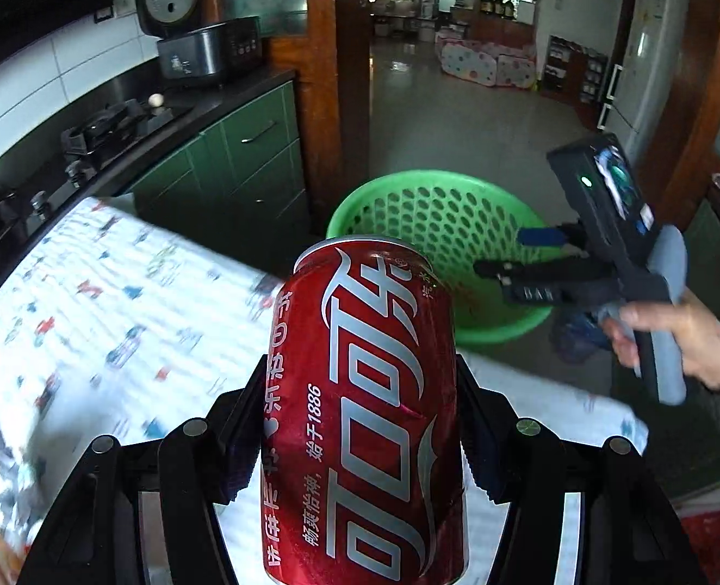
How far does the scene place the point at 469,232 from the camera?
481mm

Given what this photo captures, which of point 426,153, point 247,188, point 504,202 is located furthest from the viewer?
point 426,153

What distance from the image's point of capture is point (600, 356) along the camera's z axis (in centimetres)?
108.2

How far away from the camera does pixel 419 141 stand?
6.887 feet

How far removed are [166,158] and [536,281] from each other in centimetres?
72.7

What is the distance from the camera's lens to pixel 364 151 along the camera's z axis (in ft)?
4.290

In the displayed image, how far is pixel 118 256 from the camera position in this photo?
1.080 feet

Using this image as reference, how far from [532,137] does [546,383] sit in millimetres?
2720

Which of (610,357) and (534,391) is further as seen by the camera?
(610,357)

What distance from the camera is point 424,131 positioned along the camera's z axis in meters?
2.197

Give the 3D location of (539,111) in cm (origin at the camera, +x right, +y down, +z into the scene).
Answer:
(181.8, -179.7, 267.3)

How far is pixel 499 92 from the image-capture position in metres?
2.956

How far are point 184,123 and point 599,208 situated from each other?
789 mm

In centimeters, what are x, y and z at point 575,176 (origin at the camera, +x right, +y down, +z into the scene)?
(13.2, -7.0, 16.7)

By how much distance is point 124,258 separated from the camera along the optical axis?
0.327 m

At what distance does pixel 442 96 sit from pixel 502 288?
10.467 ft

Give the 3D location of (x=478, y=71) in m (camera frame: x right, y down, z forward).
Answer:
(1.314, -2.432, 2.959)

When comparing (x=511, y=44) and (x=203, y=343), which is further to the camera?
(x=511, y=44)

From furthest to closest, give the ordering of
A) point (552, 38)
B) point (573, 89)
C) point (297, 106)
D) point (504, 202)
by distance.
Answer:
point (573, 89) → point (552, 38) → point (297, 106) → point (504, 202)

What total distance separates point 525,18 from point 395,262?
5.062 m

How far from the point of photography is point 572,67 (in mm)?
2663

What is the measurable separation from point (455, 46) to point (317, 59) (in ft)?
10.324

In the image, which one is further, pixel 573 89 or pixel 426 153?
pixel 573 89
